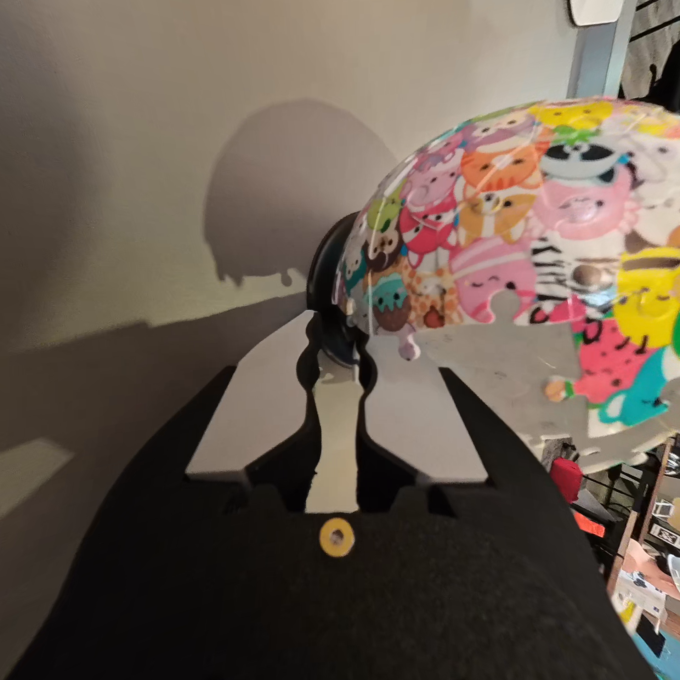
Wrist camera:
Is it more than 5 centimeters from the camera to the spot at pixel (234, 337)?
yes

Identify the one closer to the camera: the spot at pixel (152, 281) or the spot at pixel (366, 44).
the spot at pixel (152, 281)

Report the depth difference of the spot at pixel (487, 22) with respect to the spot at pixel (447, 239).
12.0 centimeters

Checking: how far is the spot at pixel (225, 198) from my camera right now?
11.1 centimeters

